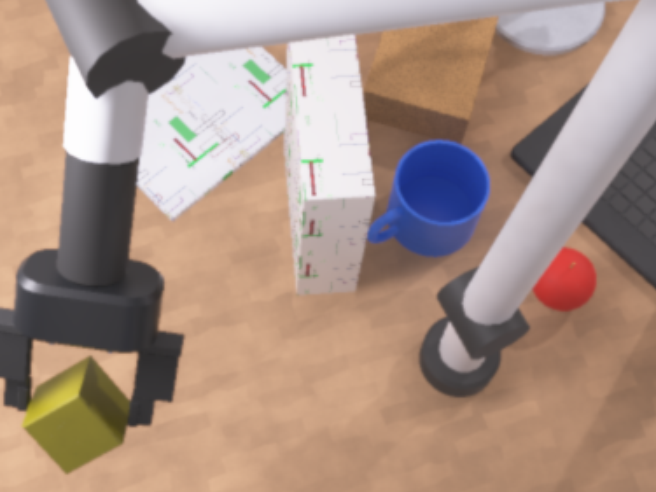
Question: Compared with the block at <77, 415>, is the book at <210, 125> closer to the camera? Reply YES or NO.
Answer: NO.

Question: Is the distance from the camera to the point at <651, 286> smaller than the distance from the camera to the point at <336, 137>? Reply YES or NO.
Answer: NO.

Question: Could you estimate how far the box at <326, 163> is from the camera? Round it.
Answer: 88 cm.

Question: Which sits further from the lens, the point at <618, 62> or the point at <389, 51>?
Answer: The point at <389, 51>.

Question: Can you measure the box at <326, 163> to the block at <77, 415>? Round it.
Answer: 33 cm.

